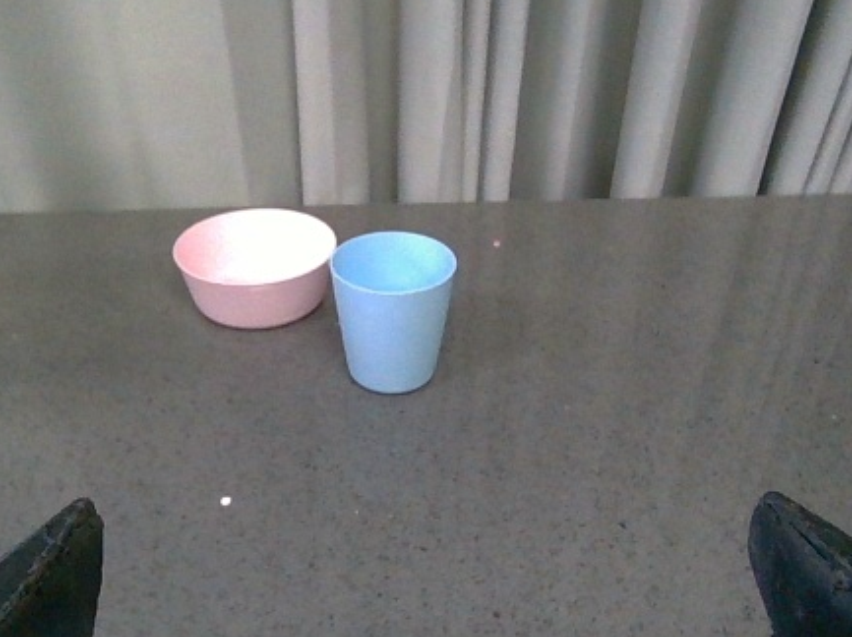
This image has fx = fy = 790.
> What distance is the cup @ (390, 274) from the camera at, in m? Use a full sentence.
Relative to the camera, the cup @ (390, 274) sits at a depth of 0.509 m.
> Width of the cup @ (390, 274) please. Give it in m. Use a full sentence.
For the cup @ (390, 274), the width is 0.064 m.
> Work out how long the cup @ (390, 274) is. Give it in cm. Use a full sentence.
In real life, the cup @ (390, 274) is about 10.2 cm long.
